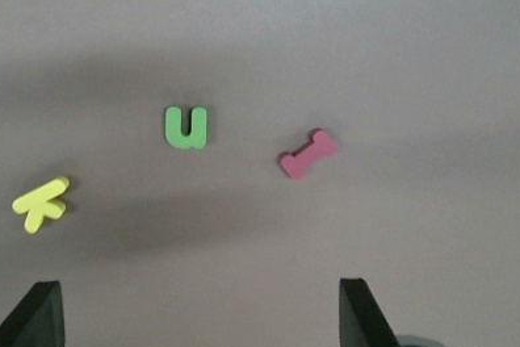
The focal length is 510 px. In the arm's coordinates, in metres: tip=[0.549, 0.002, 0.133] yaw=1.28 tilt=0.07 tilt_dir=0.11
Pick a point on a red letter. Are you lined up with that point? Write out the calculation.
Red letter: at (306, 154)
Where the gripper would land: (208, 166)
Error right in the image ≈ 0.057 m
Error up in the image ≈ 0.009 m
Image right, in the arm's axes = (cos(yaw), sin(yaw)) = (cos(1.28), sin(1.28)) = (0.287, 0.958)
Image up, in the arm's axes = (-sin(yaw), cos(yaw)) = (-0.958, 0.287)
Move = error right × image right + error up × image up = 0.057 × (0.287, 0.958) + 0.009 × (-0.958, 0.287) = (0.008, 0.057) m
New position = tip + move = (0.549, 0.002) + (0.008, 0.057) = (0.557, 0.059) m
Length of the move = √(0.008² + 0.057²) = 0.058 m
Lined up (within 0.02 m)? 0.058 ≥ 0.02, so no
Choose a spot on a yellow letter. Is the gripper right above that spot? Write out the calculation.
Yellow letter: at (43, 203)
Where the gripper would land: (208, 166)
Error right in the image ≈ -0.095 m
Error up in the image ≈ -0.018 m
Image right, in the arm's axes = (cos(yaw), sin(yaw)) = (cos(1.28), sin(1.28)) = (0.287, 0.958)
Image up, in the arm's axes = (-sin(yaw), cos(yaw)) = (-0.958, 0.287)
Move = error right × image right + error up × image up = -0.095 × (0.287, 0.958) + (-0.018) × (-0.958, 0.287) = (-0.010, -0.096) m
New position = tip + move = (0.549, 0.002) + (-0.010, -0.096) = (0.539, -0.094) m
Length of the move = √((-0.010)² + (-0.096)²) = 0.097 m
Lined up (within 0.02 m)? 0.097 ≥ 0.02, so no
